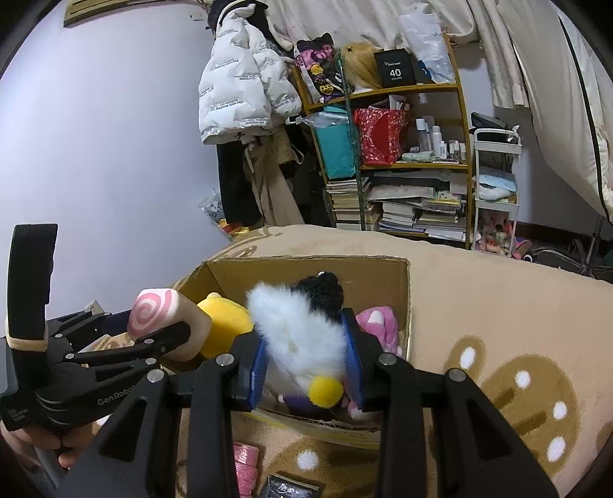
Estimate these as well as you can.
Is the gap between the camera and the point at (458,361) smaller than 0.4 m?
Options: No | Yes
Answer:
Yes
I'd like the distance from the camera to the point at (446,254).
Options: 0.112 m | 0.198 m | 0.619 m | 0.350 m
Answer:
0.350 m
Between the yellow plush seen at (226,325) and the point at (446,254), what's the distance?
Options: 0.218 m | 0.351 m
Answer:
0.351 m
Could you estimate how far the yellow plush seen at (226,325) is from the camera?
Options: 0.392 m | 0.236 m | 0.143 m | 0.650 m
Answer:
0.236 m
